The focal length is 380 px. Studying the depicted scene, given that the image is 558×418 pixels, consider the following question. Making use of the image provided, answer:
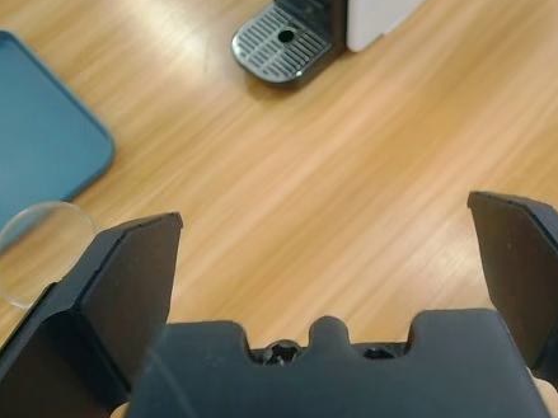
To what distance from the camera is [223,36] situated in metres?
0.427

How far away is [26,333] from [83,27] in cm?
47.1

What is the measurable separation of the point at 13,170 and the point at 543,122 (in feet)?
1.658

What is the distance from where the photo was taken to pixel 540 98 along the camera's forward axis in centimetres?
34.4

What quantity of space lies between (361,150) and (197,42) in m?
0.214

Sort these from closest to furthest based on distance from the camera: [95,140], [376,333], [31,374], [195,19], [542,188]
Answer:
1. [31,374]
2. [376,333]
3. [542,188]
4. [95,140]
5. [195,19]

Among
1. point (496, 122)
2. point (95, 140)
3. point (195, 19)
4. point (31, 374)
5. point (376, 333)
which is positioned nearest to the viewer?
point (31, 374)

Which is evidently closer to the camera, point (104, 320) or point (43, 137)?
point (104, 320)

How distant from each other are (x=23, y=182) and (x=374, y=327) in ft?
1.144

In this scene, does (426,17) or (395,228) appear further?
(426,17)

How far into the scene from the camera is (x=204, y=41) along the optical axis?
42.8 cm

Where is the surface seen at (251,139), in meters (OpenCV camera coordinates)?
(-0.026, -0.066, 0.374)

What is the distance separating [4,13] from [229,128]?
0.317 meters

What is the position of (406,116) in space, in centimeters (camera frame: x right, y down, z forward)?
(12.2, -9.0, 35.9)

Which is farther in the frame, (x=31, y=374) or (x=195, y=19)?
(x=195, y=19)

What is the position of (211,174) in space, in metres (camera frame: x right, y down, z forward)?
(-0.061, -0.031, 0.366)

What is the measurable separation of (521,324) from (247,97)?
13.73 inches

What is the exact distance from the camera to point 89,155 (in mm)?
391

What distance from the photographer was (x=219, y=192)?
0.357m

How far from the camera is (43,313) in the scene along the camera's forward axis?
0.080 metres

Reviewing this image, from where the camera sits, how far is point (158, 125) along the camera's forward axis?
0.395 meters

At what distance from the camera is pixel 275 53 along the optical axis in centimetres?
37.6

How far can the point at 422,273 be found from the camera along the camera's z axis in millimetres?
299
